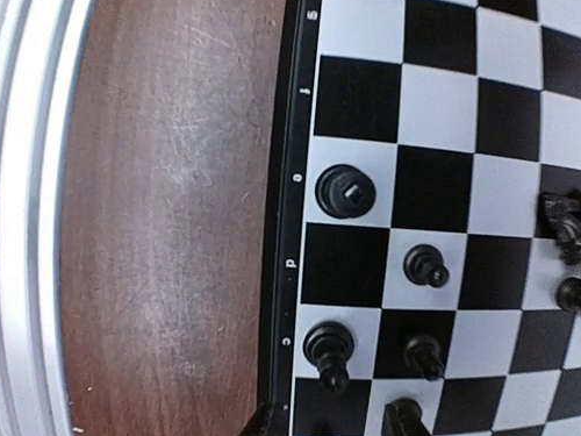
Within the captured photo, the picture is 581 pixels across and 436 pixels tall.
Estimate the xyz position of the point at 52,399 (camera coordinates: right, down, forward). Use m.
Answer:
(-0.132, 0.098, 0.175)

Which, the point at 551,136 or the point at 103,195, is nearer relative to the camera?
the point at 551,136

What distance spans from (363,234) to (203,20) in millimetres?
113

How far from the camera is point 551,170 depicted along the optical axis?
5.46 inches

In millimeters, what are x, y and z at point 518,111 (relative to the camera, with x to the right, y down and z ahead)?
(92, -44, 137)

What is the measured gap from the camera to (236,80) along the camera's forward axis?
15.7 centimetres

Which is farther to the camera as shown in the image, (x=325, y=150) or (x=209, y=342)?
(x=209, y=342)

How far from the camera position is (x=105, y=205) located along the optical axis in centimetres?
16.4

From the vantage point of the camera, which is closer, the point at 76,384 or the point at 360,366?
the point at 360,366

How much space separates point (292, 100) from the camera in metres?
0.14

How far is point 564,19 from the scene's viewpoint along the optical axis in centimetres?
13.2

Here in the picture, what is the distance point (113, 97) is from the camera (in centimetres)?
15.9

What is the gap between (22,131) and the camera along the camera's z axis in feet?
0.53

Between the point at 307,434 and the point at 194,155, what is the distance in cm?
12.8

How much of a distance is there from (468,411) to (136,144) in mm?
188

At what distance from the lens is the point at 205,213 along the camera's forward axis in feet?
0.53

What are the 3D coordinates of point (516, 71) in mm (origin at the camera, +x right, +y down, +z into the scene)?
(92, -61, 136)

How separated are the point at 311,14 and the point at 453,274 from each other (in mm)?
115

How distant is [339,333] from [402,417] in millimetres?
65

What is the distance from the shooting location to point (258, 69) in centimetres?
15.6
